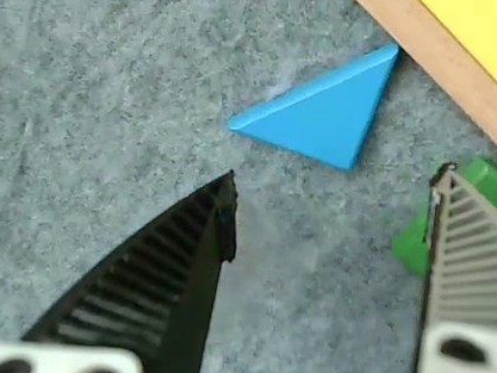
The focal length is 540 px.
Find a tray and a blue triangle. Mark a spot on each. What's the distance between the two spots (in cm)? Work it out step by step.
Tray: pixel (420, 29), depth: about 12.4 cm
Blue triangle: pixel (318, 114), depth: about 13.4 cm
Gap across the image: about 3.0 cm
Depth gap = 13.4 - 12.4 = 1.0 cm
Straight-line distance = sqrt(gap across the image^2 + depth gap^2) = sqrt(3.0^2 + 1.0^2) = 3.2 cm
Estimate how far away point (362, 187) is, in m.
0.15
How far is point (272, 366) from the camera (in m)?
0.17
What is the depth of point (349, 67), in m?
0.13
